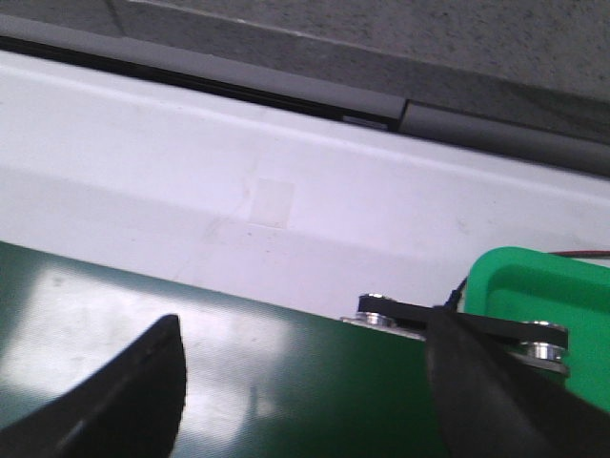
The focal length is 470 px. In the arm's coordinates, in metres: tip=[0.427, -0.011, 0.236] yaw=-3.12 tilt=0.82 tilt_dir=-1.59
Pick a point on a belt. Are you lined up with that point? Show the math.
Belt: pixel (239, 381)
Going straight down, the gripper lands at: (303, 403)
Gap right in the picture ≈ -0.035 m
Gap up in the picture ≈ 0.011 m
Picture right, in the arm's axes = (cos(yaw), sin(yaw)) = (cos(-3.12), sin(-3.12)) = (-1.000, -0.022)
Picture up, in the arm's axes = (-sin(yaw), cos(yaw)) = (0.022, -1.000)
Move = gap right · picture right + gap up · picture up = -0.035 · (-1.000, -0.022) + 0.011 · (0.022, -1.000) = (0.035, -0.010) m
Target = tip + move = (0.427, -0.011) + (0.035, -0.010) = (0.462, -0.021) m
Distance to move = √(0.035² + (-0.010)²) = 0.036 m
Lined up (within 0.02 m)? 0.036 ≥ 0.02, so no
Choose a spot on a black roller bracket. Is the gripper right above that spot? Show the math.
Black roller bracket: pixel (457, 319)
Going straight down, the gripper lands at: (303, 403)
Gap right in the picture ≈ 0.030 m
Gap up in the picture ≈ 0.002 m
Picture right, in the arm's axes = (cos(yaw), sin(yaw)) = (cos(-3.12), sin(-3.12)) = (-1.000, -0.022)
Picture up, in the arm's axes = (-sin(yaw), cos(yaw)) = (0.022, -1.000)
Move = gap right · picture right + gap up · picture up = 0.030 · (-1.000, -0.022) + 0.002 · (0.022, -1.000) = (-0.030, -0.003) m
Target = tip + move = (0.427, -0.011) + (-0.030, -0.003) = (0.397, -0.014) m
Distance to move = √((-0.030)² + (-0.003)²) = 0.030 m
Lined up (within 0.02 m)? 0.030 ≥ 0.02, so no
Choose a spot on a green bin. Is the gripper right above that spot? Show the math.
Green bin: pixel (553, 286)
Going straight down, the gripper lands at: (303, 403)
Gap right in the picture ≈ 0.176 m
Gap up in the picture ≈ 0.078 m
Picture right, in the arm's axes = (cos(yaw), sin(yaw)) = (cos(-3.12), sin(-3.12)) = (-1.000, -0.022)
Picture up, in the arm's axes = (-sin(yaw), cos(yaw)) = (0.022, -1.000)
Move = gap right · picture right + gap up · picture up = 0.176 · (-1.000, -0.022) + 0.078 · (0.022, -1.000) = (-0.174, -0.082) m
Target = tip + move = (0.427, -0.011) + (-0.174, -0.082) = (0.253, -0.093) m
Distance to move = √((-0.174)² + (-0.082)²) = 0.192 m
Lined up (within 0.02 m)? 0.192 ≥ 0.02, so no
